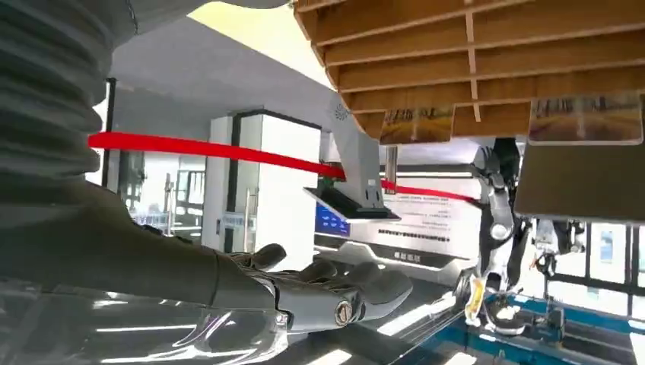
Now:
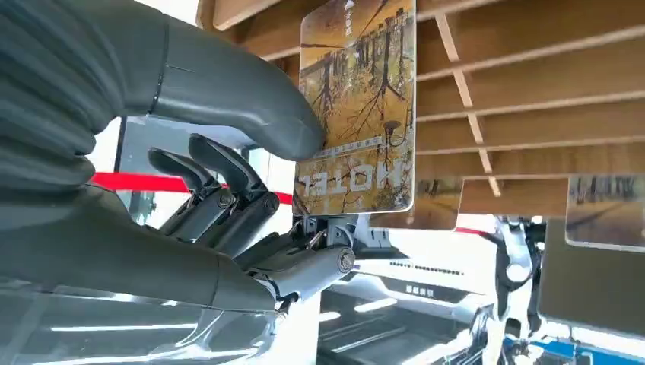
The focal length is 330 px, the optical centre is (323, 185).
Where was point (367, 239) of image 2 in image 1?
[361, 199]
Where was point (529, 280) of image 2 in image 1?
[511, 237]
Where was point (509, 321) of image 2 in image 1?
[490, 275]
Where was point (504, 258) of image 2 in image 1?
[488, 219]
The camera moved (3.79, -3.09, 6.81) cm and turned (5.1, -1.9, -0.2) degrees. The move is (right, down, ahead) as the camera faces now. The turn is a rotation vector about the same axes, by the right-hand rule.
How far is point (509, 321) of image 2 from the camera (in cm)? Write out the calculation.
Match in image 1: (490, 275)
Lens distortion: small
Corrected for the turn = (490, 275) rotated by (-5.1, 1.9, 0.2) degrees = (509, 310)
Disparity in y = 310 - 321 = -11 px
Pixels from centre = 310 - 185 = 125 px
Depth = (focal length × move down - pixels from centre × move ahead) / disparity = (330 × (-3.09) - 125 × 6.81) / (-11) = (-1019.7 - 851.25) / (-11) = -1870.95 / (-11) = 170.1 cm
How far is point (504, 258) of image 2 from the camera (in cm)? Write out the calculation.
Match in image 1: (488, 219)
Lens distortion: small
Corrected for the turn = (488, 219) rotated by (-5.1, 1.9, 0.2) degrees = (504, 251)
Disparity in y = 251 - 258 = -7 px, too small to triangulate
Depth ≈ 176.0 cm
